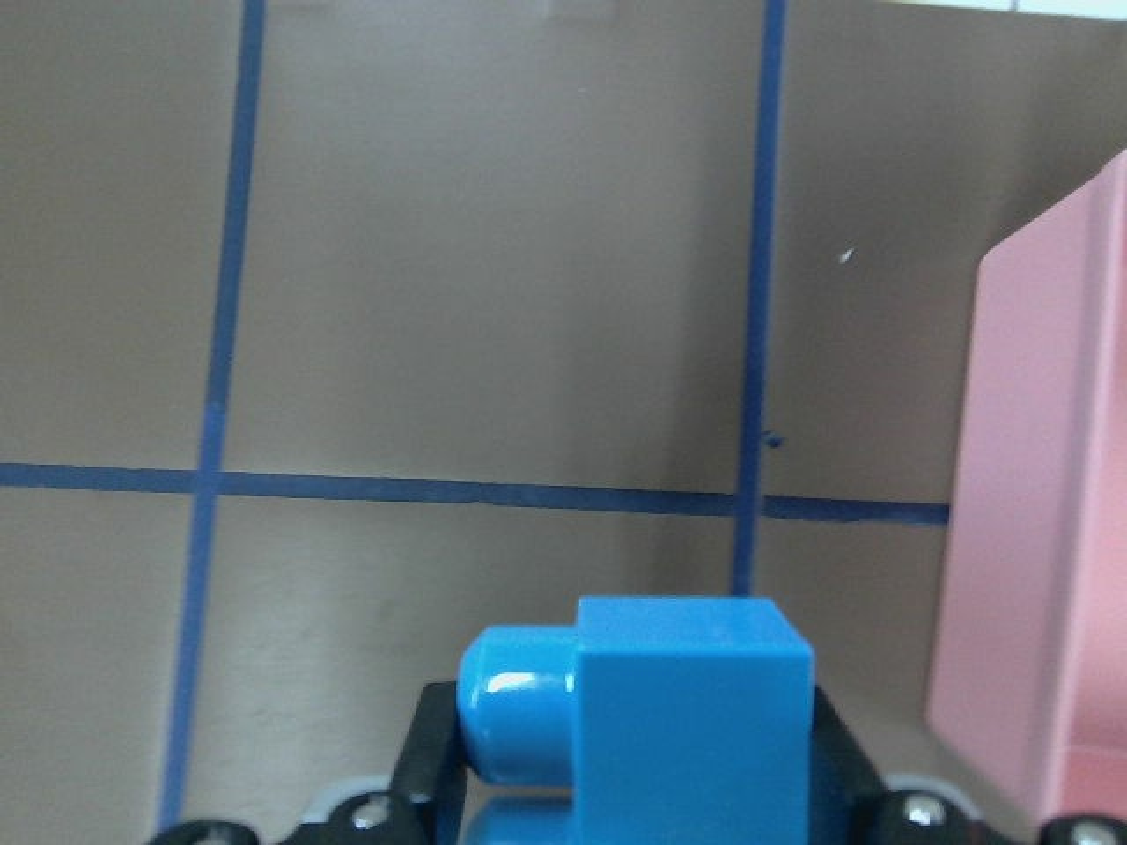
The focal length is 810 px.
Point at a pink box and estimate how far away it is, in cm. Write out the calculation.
Position in the image: (1027, 703)
Opposite edges: (1027, 226), (1027, 810)
Apparent span = 810 − 226 = 584 px
Actual span ≈ 22.5 cm
Distance from the camera = focal length × actual span / apparent span = 810 × 22.5 / 584 = 31.2 cm
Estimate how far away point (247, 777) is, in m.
0.35
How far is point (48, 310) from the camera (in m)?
0.35
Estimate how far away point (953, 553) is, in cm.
36.3
